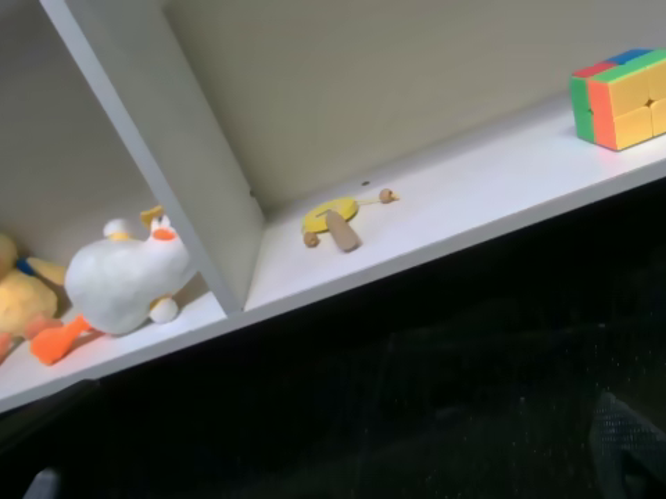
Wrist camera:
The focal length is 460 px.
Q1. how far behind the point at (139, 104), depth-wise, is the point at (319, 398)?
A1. Around 0.068 m.

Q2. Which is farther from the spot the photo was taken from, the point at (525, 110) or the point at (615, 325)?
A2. The point at (525, 110).

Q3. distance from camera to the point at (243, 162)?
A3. Around 0.475 m.

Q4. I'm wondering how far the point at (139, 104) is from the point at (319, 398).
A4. Around 0.244 m.

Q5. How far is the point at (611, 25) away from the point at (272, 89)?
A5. Around 0.334 m.

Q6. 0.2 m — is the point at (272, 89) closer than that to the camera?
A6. No.

